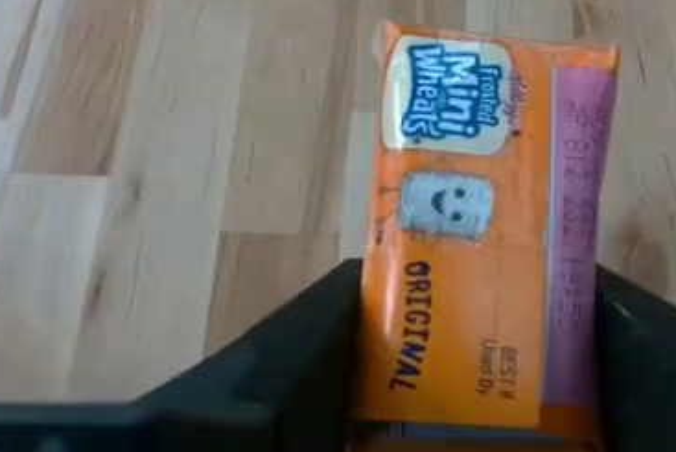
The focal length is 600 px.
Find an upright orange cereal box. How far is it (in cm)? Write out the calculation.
Pixel: (483, 246)
Edges: (367, 245), (593, 265)
Span in pixels = sqrt((593 - 367)**2 + (265 - 245)**2) = 227 px
Real span ~ 3.4 cm
Depth = focal length * real span / span in pixels = 600 * 3.4 / 227 = 9.0 cm
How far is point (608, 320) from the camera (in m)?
0.086
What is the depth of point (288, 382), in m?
0.063
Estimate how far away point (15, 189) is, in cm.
22.0
